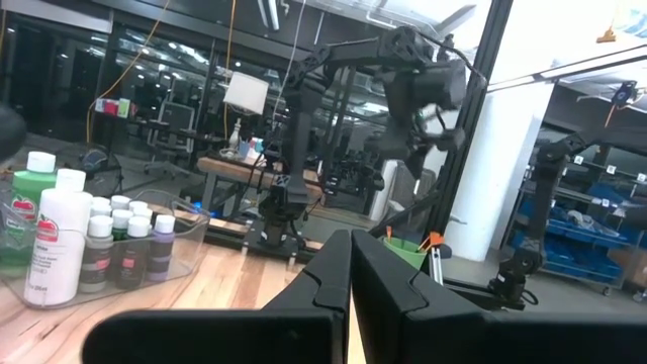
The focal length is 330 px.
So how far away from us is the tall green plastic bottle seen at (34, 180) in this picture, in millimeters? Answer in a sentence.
The estimated depth of the tall green plastic bottle seen at (34, 180) from the camera is 409 mm.
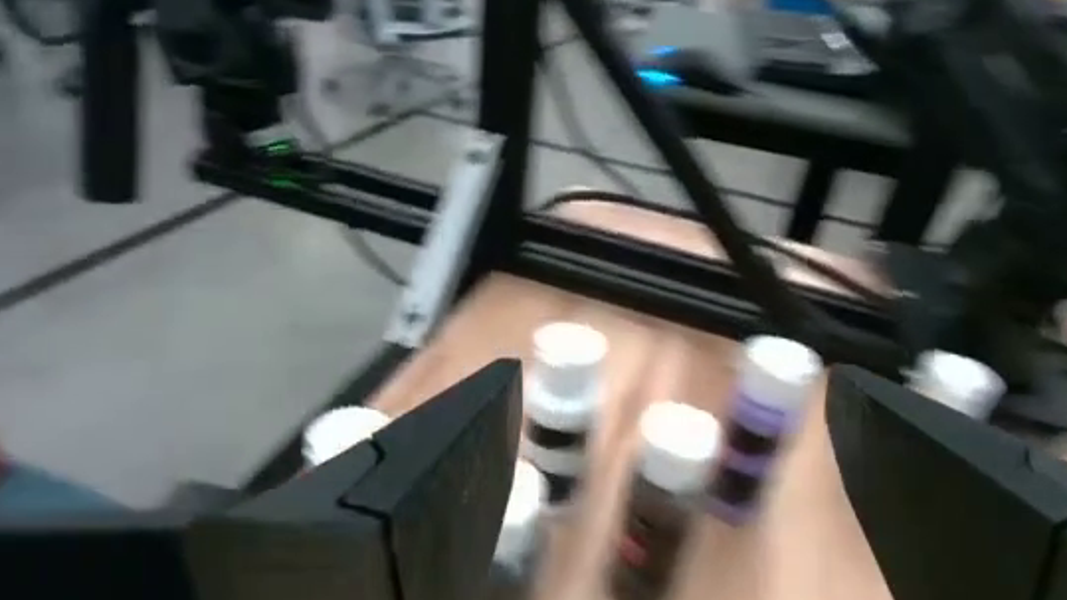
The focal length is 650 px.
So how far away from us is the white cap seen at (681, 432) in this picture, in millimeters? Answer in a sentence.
The estimated depth of the white cap seen at (681, 432) from the camera is 241 mm.
